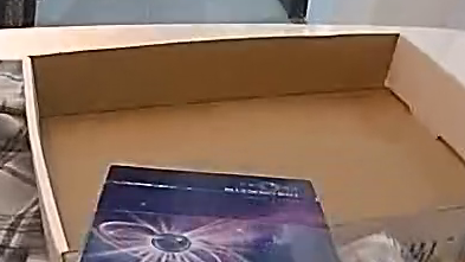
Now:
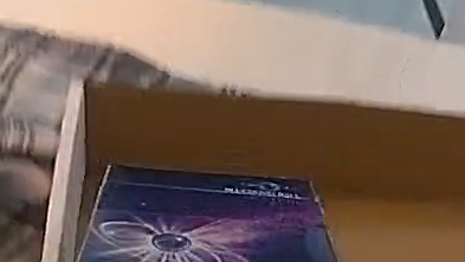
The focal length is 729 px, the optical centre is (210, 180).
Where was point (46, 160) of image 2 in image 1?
[17, 112]
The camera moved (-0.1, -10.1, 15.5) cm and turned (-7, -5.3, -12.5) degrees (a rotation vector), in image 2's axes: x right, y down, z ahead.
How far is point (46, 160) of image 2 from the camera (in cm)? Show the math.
Same point in image 1: (17, 112)
Lens distortion: too large to triangulate
Depth by eye ≈ 24.8 cm
